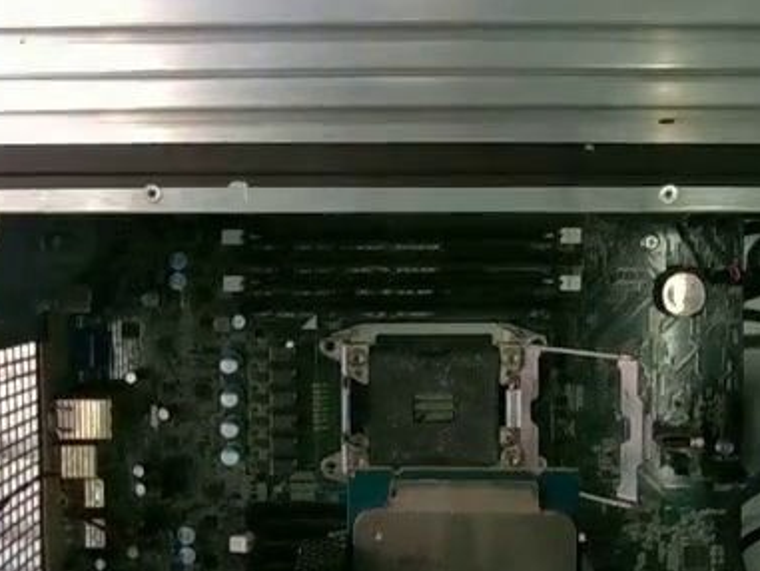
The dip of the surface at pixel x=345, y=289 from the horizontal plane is 2°.
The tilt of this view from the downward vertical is 2°.
